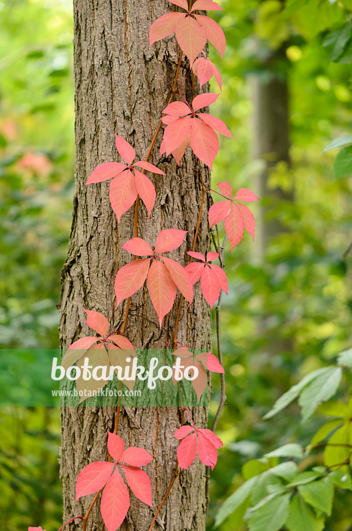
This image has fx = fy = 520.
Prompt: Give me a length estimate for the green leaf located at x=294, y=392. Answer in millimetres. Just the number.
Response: 110

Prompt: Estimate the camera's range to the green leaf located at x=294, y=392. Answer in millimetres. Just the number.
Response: 689

